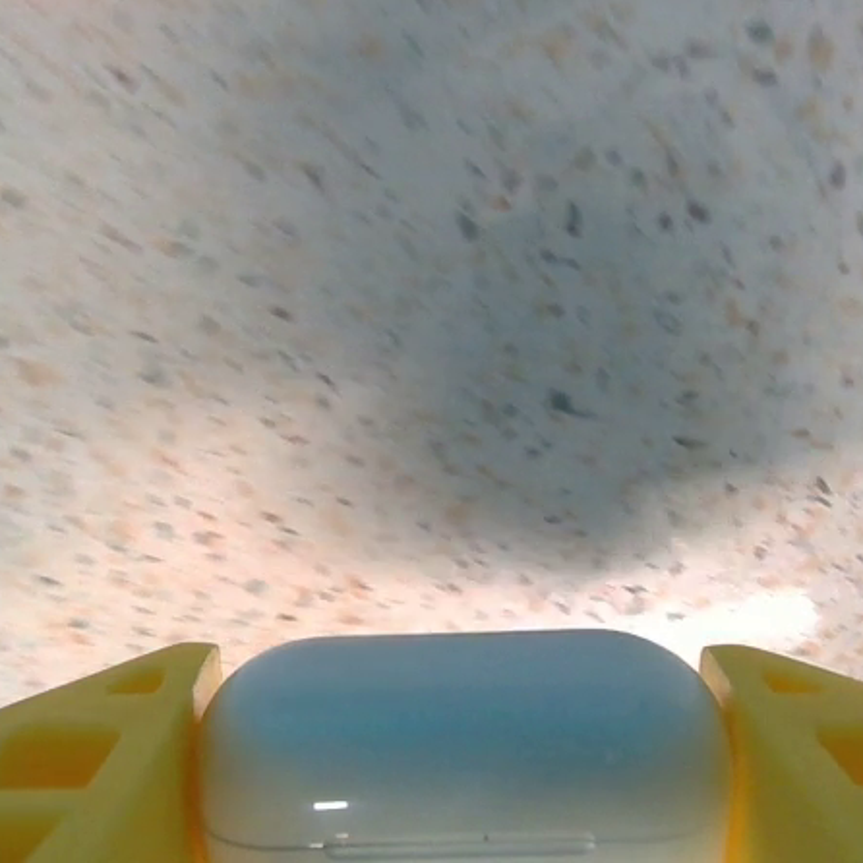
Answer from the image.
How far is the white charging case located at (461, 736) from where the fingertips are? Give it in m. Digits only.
0.022
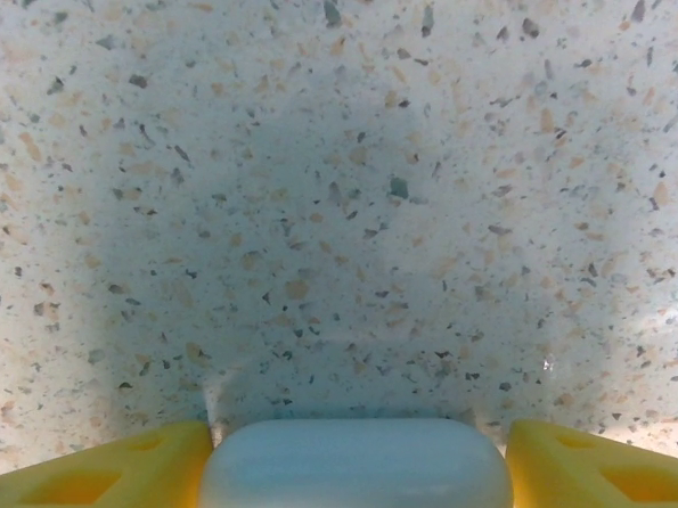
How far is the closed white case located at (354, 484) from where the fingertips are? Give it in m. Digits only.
0.021
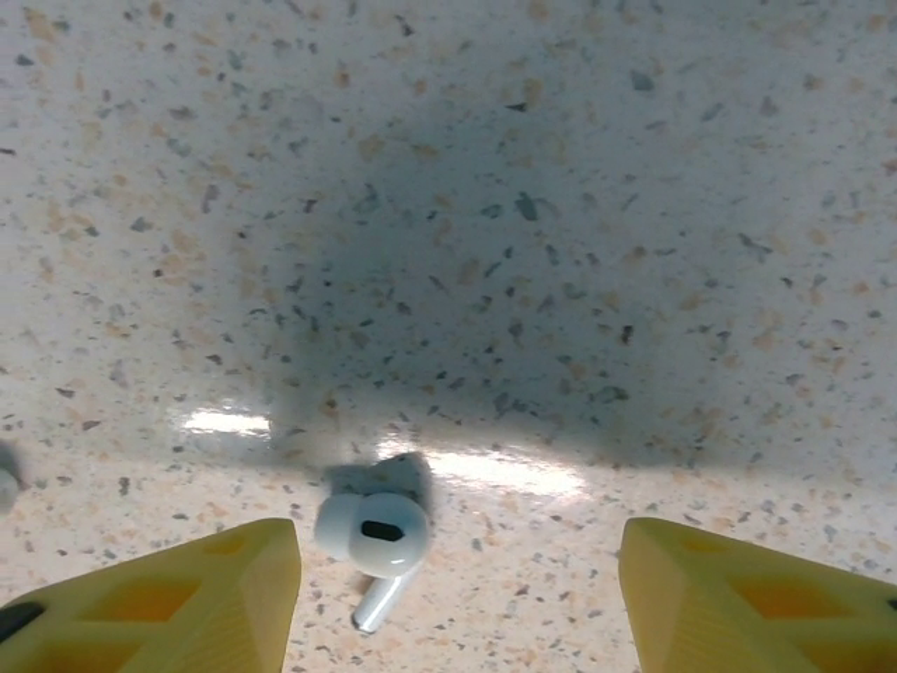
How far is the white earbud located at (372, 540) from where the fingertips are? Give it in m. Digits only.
0.017
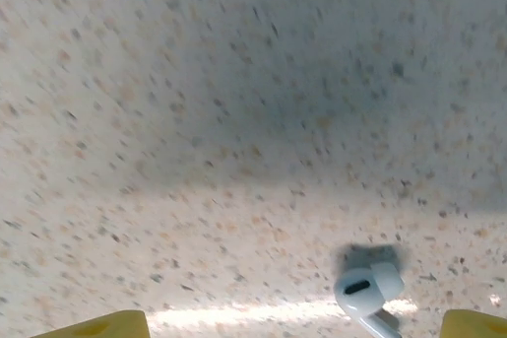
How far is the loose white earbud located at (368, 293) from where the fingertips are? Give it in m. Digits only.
0.034
